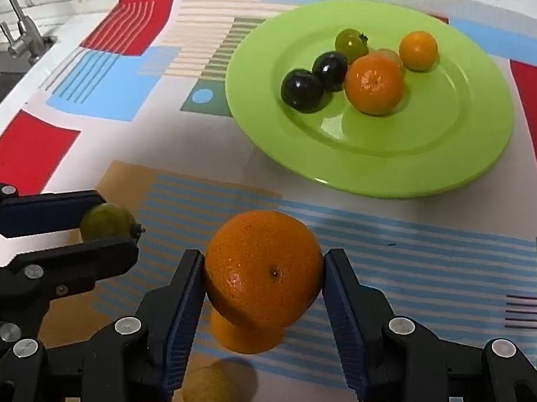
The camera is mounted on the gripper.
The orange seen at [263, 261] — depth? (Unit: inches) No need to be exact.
Around 4 in.
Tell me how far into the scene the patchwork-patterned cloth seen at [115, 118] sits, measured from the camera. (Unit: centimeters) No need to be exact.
Its depth is about 27 cm.
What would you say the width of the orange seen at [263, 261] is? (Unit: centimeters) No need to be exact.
Roughly 4 cm.
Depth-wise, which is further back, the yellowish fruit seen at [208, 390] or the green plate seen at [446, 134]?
The green plate is deeper.
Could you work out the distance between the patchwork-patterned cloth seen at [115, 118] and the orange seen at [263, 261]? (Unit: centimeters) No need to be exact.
Close to 22 cm.
